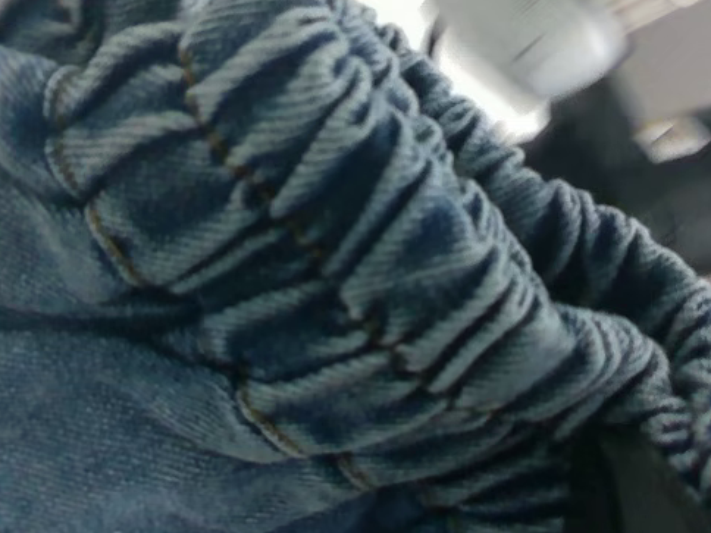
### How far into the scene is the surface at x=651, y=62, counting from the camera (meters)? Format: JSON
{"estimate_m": 1.390}

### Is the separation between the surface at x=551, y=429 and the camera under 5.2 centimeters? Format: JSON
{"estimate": false}

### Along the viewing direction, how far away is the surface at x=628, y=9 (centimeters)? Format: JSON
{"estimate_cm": 113.0}

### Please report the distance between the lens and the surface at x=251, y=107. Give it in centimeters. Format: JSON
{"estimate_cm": 10.5}

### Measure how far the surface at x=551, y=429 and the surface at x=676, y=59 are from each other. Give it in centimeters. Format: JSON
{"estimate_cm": 136.7}

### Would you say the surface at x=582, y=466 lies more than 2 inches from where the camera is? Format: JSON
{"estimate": true}

